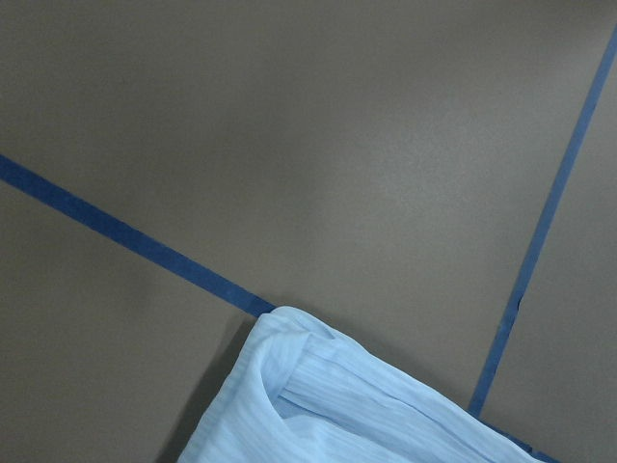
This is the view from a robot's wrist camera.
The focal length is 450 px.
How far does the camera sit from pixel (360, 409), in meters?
about 0.231 m

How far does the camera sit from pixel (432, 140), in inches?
about 10.8 in

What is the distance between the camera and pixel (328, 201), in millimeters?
about 244 mm

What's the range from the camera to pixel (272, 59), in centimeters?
about 24.5 cm

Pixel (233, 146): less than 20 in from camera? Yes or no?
yes

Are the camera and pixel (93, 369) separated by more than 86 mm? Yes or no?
yes

